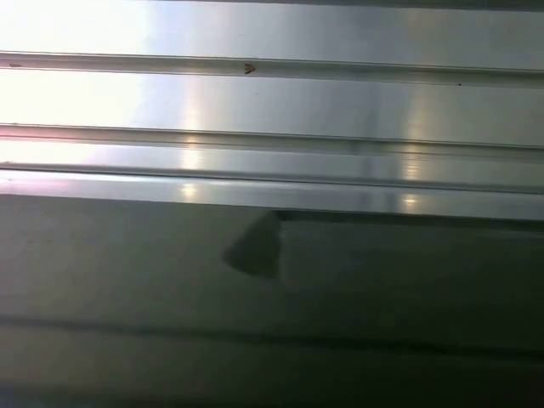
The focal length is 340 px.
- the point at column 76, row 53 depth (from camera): 0.19 m
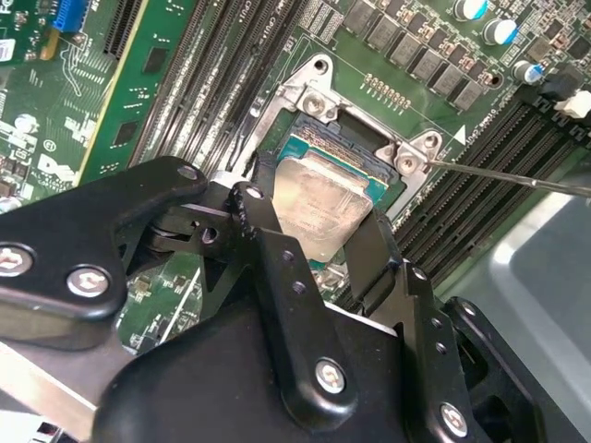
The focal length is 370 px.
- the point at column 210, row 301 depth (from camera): 0.10 m
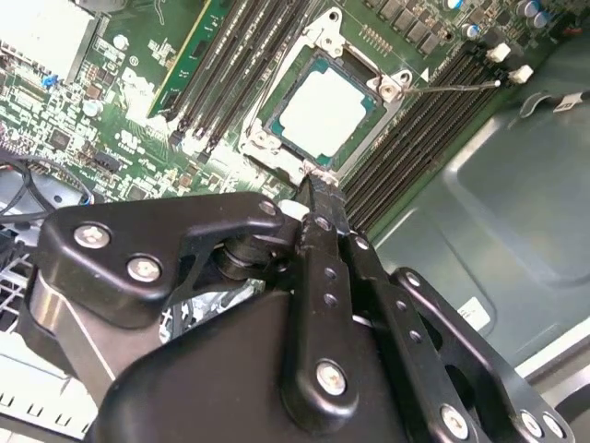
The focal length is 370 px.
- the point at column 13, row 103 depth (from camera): 0.23 m
